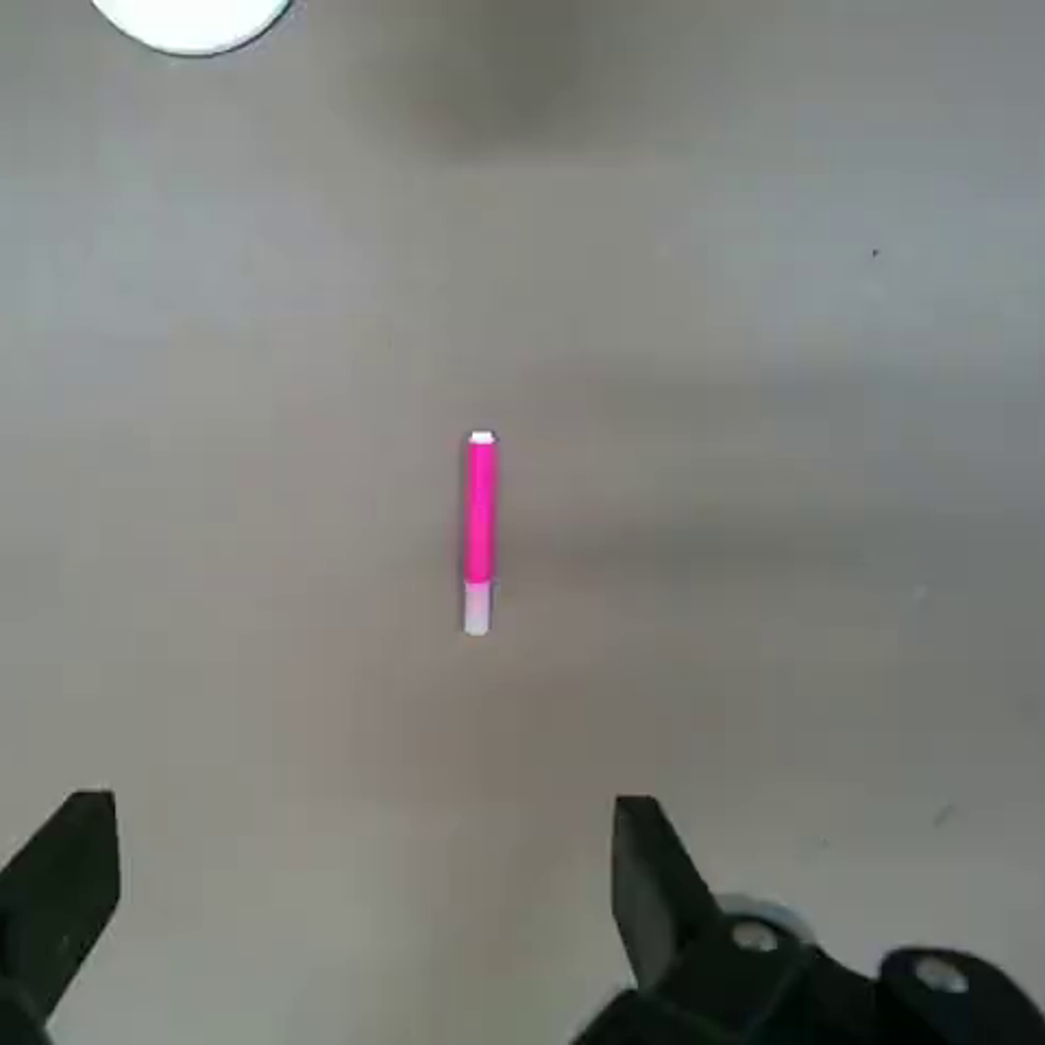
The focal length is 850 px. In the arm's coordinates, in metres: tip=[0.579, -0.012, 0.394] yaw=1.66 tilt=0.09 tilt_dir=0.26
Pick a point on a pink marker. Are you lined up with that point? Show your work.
Pink marker: pixel (480, 532)
Spot straight below the gripper: (404, 483)
Gap right in the image ~ 0.048 m
Gap up in the image ~ -0.031 m
Image right, in the arm's axes = (cos(yaw), sin(yaw)) = (cos(1.66), sin(1.66)) = (-0.089, 0.996)
Image up, in the arm's axes = (-sin(yaw), cos(yaw)) = (-0.996, -0.089)
Move = gap right * image right + gap up * image up = 0.048 * (-0.089, 0.996) + (-0.031) * (-0.996, -0.089) = (0.027, 0.051) m
Goal = tip + move = (0.579, -0.012) + (0.027, 0.051) = (0.606, 0.039) m
Distance to move = sqrt(0.027**2 + 0.051**2) = 0.058 m
Lined up (within 0.02 m)? 0.058 >= 0.02, so no
